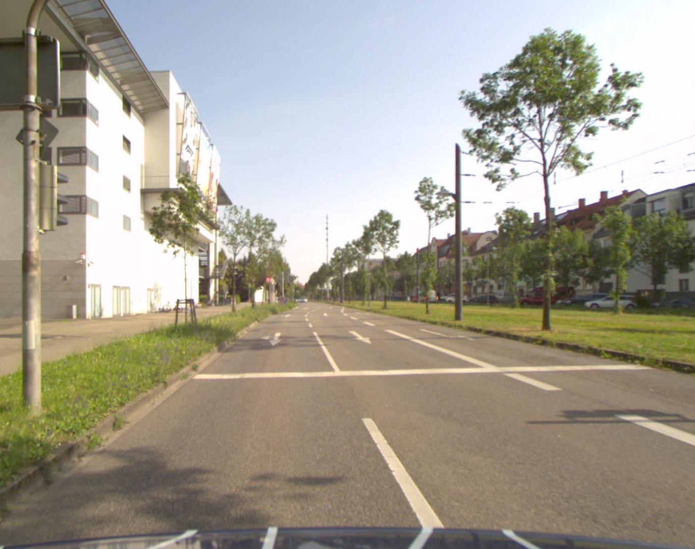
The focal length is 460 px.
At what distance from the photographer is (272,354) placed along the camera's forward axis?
12.9 meters

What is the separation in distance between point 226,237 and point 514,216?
27.3 m

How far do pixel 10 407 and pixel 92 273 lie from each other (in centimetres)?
2342

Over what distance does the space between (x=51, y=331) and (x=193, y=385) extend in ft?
43.3

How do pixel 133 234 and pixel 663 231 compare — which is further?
pixel 663 231

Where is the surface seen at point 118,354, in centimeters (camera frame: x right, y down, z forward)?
(-532, 185, 982)

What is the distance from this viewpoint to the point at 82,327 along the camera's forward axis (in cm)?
1983

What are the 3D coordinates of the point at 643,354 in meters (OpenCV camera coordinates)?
(6.19, 1.75, 10.92)

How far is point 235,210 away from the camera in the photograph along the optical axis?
28217mm

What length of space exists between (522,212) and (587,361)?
33.3 meters

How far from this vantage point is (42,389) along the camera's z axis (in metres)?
6.26

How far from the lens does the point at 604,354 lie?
11207 millimetres

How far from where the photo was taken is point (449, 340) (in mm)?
15658

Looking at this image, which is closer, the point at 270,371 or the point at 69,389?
the point at 69,389

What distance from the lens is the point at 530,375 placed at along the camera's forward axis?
932 centimetres

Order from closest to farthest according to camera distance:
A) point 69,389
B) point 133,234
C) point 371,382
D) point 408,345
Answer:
point 69,389 < point 371,382 < point 408,345 < point 133,234

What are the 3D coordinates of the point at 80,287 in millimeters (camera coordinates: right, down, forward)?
(-15916, 767, 24954)

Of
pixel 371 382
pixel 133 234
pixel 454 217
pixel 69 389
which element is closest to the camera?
pixel 69 389

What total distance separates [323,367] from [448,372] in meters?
2.65

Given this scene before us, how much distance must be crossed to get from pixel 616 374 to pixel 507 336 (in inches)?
249

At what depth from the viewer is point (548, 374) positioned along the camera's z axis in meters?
9.32

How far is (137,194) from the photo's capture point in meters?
34.0

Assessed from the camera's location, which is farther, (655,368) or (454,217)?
(454,217)
